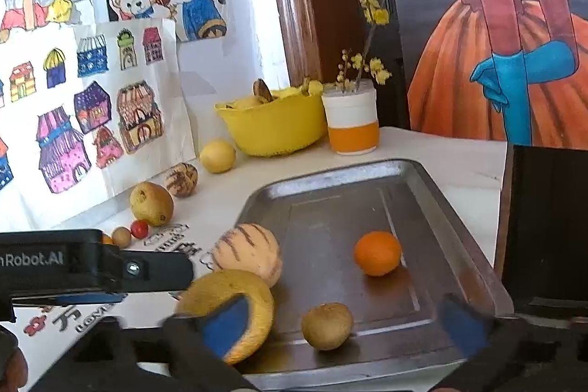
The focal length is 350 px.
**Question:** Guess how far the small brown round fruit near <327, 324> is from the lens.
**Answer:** Somewhere near 17.9 cm.

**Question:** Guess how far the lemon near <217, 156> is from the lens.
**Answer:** Somewhere near 51.7 cm.

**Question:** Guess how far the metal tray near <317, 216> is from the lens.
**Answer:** Somewhere near 34.8 cm.

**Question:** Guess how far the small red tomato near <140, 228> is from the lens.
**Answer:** Somewhere near 35.4 cm.

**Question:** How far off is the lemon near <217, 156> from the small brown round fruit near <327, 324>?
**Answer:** Approximately 41.9 cm.

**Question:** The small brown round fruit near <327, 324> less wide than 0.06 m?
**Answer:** Yes

